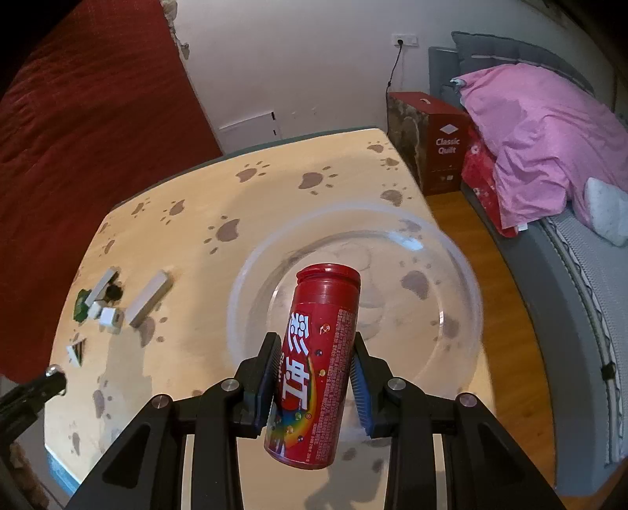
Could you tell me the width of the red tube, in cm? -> Around 2.9 centimeters.
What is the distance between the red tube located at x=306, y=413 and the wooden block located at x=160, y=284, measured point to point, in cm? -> Around 28.1 centimeters.
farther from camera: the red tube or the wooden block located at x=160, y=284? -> The wooden block.
